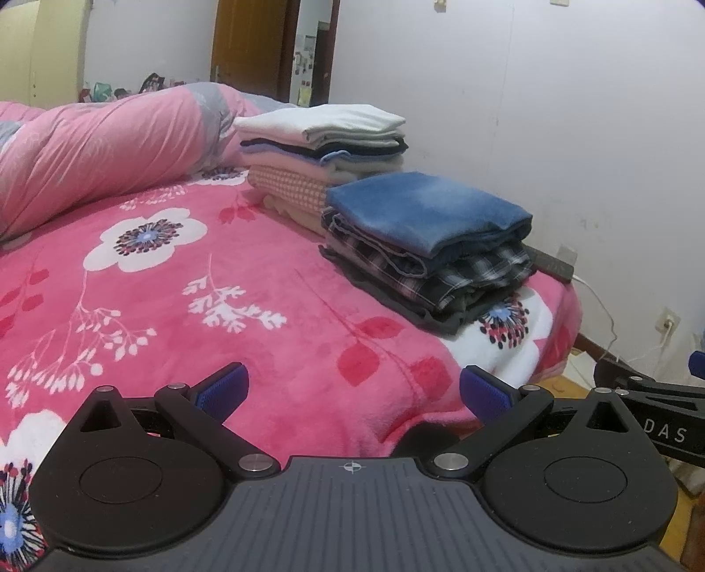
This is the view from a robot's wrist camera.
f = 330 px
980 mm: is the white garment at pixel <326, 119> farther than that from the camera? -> nope
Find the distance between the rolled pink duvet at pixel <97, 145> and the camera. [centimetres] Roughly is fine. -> About 53 cm.
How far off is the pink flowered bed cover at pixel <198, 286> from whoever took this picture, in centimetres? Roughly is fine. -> About 41 cm.
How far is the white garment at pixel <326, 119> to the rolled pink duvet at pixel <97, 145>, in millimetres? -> About 537 mm.
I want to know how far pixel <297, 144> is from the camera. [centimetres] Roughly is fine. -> Somewhere near 51 cm.
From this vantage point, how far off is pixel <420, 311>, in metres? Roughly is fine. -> I'd estimate 0.38 m.
